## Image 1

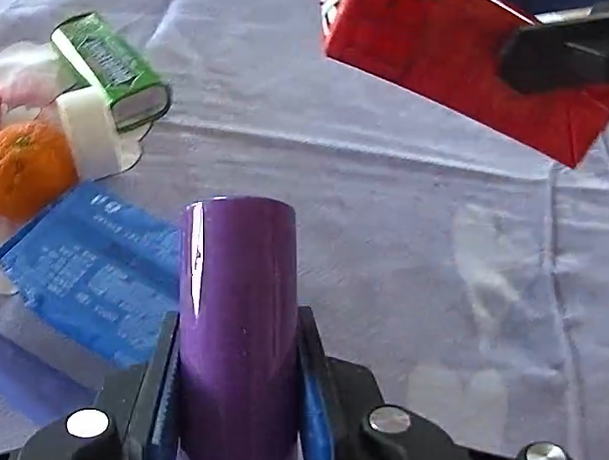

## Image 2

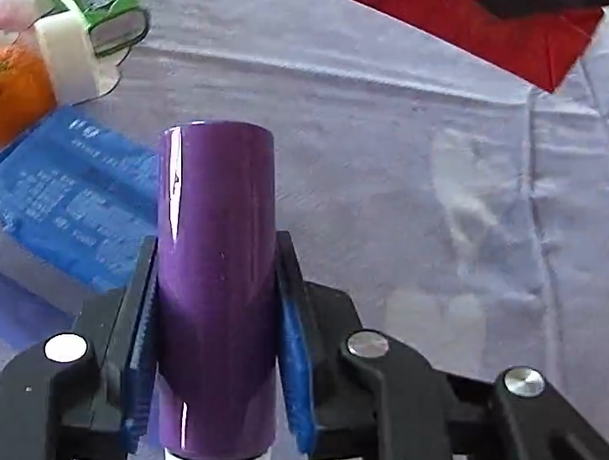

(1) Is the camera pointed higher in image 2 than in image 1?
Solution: No.
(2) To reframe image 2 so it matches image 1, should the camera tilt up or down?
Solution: Up.
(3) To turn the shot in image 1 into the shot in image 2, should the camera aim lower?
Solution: Yes.
